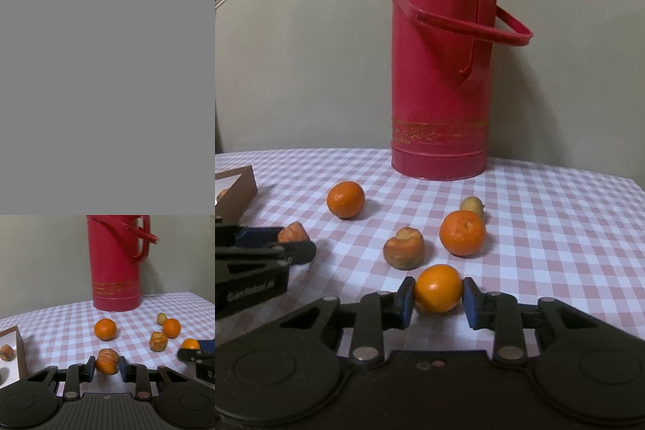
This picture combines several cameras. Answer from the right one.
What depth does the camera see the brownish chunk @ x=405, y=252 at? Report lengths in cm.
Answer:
Approximately 18.6cm.
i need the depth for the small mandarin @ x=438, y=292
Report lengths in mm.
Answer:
Approximately 127mm.
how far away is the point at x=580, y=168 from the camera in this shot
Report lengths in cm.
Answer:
41.7cm.
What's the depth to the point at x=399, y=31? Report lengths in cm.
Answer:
Roughly 25.3cm.
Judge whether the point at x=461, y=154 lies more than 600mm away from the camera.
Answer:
No.
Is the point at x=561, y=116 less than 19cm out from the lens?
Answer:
No.
